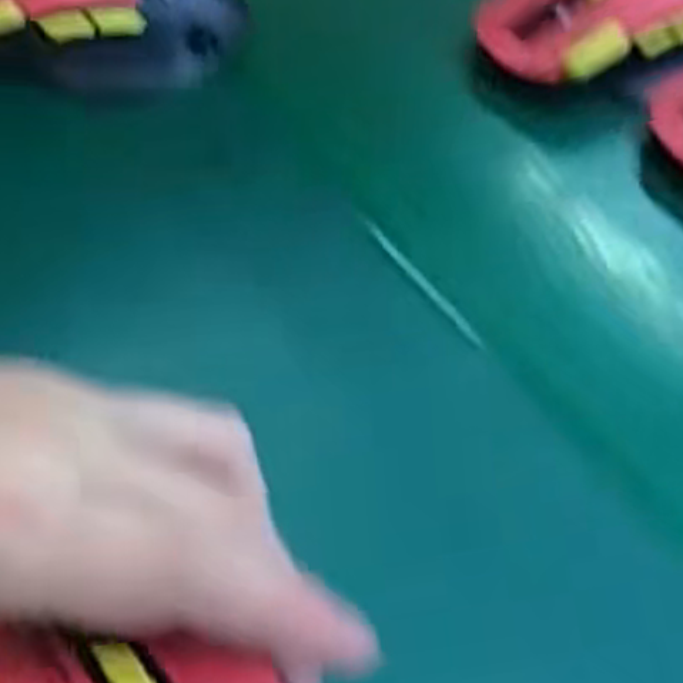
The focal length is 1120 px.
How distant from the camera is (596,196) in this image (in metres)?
0.42

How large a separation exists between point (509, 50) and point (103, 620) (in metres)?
0.30

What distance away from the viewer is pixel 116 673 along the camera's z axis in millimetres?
237

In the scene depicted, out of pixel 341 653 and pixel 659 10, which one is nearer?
pixel 341 653

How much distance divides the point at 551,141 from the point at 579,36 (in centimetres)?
4.6

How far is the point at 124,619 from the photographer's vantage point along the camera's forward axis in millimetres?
228

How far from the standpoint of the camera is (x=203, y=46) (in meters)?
0.42

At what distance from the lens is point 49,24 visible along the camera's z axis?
1.330 ft

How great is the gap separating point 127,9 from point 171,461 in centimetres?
22.0

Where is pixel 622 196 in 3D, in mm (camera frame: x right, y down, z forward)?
(104, -54, 420)

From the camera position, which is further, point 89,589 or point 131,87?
point 131,87

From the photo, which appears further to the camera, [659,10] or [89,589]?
[659,10]

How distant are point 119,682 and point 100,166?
0.800 ft

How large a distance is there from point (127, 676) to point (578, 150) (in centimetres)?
27.6

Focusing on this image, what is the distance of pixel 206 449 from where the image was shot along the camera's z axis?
0.26 metres

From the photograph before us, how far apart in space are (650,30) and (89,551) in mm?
322

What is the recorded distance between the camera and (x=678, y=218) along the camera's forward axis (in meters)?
0.41

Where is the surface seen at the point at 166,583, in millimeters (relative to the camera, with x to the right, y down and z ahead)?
(-36, 50, 228)

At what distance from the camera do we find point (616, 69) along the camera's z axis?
17.38 inches

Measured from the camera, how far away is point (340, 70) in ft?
1.47

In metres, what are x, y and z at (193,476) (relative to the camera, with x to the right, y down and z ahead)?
(-0.033, 0.030, 0.251)
